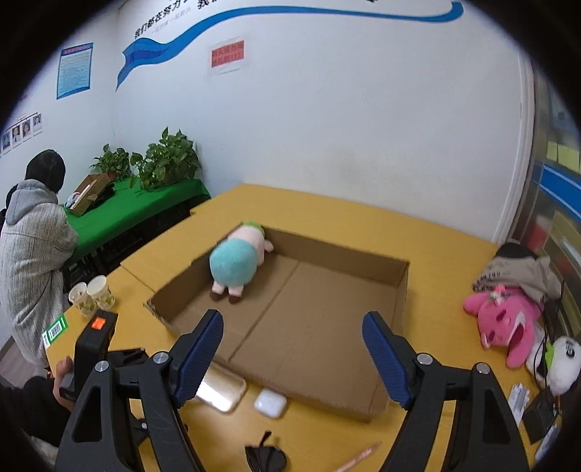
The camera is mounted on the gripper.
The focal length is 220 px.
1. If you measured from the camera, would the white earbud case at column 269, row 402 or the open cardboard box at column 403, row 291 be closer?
the white earbud case
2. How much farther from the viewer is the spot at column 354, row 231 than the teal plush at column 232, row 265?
292 mm
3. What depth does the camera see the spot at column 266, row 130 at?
926 mm
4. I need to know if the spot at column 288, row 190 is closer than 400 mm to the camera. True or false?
false
